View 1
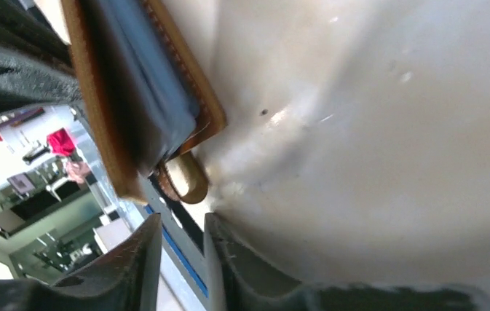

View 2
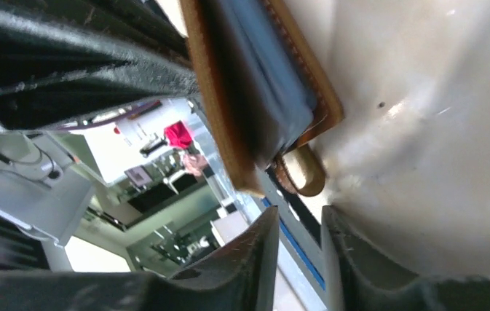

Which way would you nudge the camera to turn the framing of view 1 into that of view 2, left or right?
left
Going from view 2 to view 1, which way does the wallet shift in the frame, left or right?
left
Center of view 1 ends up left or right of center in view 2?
right
